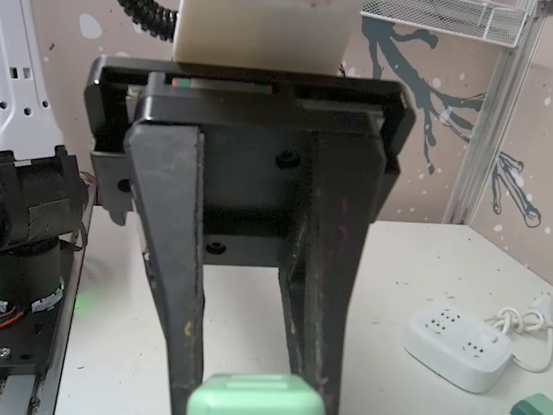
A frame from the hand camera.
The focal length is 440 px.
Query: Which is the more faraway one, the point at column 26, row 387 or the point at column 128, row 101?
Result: the point at column 26, row 387
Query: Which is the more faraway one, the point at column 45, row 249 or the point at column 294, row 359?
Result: the point at column 45, row 249
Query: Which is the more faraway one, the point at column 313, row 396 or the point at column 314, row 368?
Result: the point at column 314, row 368
